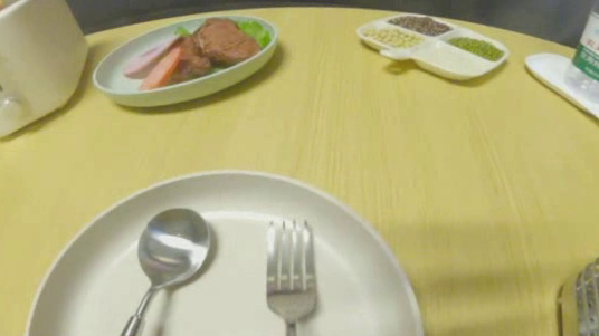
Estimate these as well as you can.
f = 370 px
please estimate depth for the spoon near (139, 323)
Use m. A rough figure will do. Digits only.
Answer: 0.17
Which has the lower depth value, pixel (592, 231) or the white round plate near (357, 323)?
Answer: white round plate near (357, 323)
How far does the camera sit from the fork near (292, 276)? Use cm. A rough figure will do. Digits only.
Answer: 19
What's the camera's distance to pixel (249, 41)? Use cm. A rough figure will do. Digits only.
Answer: 40
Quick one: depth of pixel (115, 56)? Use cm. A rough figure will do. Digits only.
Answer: 41
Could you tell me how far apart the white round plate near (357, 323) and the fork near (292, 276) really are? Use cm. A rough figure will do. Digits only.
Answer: 5
